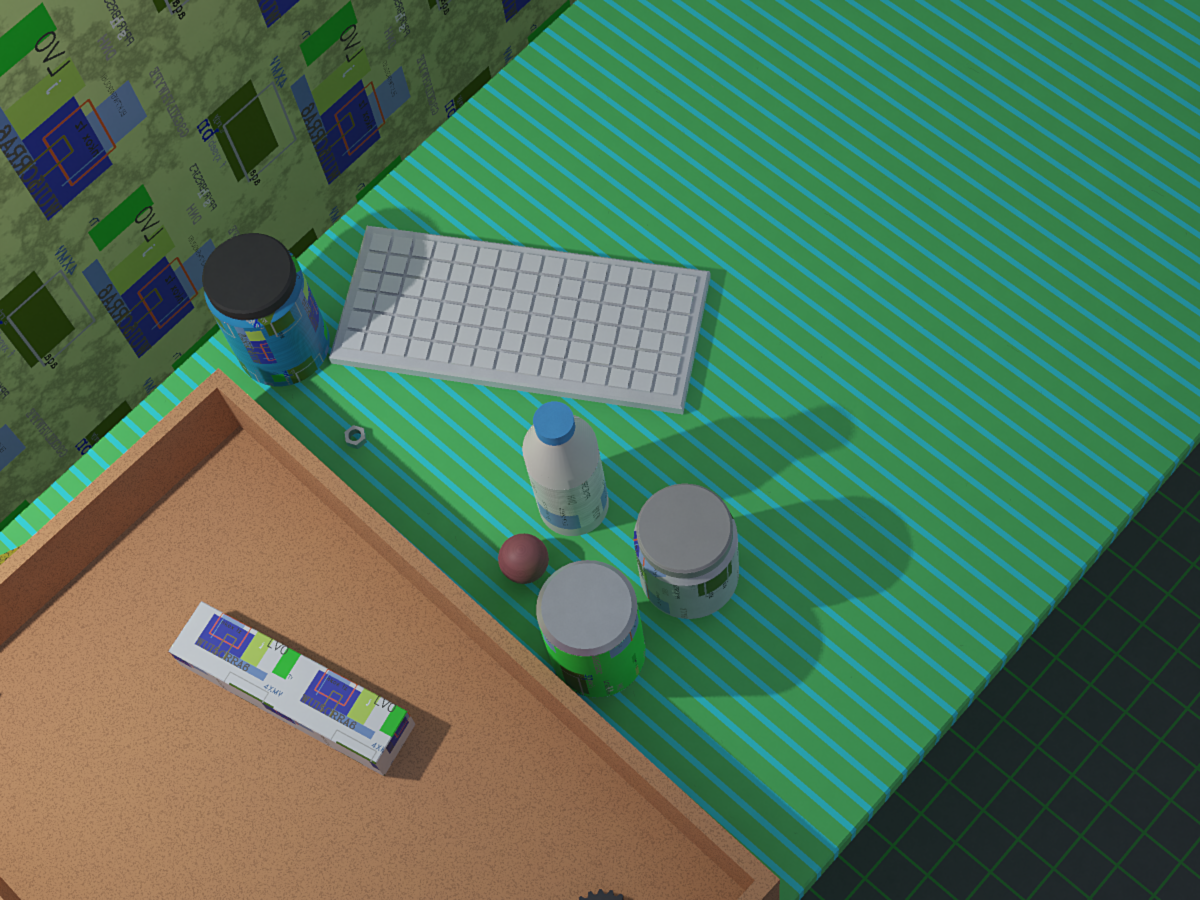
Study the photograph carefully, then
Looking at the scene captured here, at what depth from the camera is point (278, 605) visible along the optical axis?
5.009ft

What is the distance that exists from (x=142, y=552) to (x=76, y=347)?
590mm

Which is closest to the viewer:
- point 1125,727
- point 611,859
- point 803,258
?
point 611,859

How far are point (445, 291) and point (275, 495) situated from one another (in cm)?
22.5

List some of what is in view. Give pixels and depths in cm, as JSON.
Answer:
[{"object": "jar", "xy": [265, 309], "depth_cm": 149.9}, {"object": "can", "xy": [592, 628], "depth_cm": 138.7}]

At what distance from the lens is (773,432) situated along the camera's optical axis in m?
1.559

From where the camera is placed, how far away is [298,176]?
7.211 ft

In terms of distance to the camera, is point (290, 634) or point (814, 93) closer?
point (290, 634)

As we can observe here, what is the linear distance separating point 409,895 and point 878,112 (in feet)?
2.551

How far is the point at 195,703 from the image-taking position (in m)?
1.498

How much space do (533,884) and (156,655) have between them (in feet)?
1.165

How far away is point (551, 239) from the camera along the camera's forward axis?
165.1cm

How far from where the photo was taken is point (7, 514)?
2.176 metres

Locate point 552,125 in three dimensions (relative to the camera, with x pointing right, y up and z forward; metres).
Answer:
(-0.042, 0.288, 1.699)

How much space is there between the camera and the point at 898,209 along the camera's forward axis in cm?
163.6

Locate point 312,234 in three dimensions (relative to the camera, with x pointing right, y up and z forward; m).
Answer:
(-0.345, 0.258, 2.298)

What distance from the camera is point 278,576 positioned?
153.7 cm

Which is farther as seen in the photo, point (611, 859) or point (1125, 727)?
point (1125, 727)
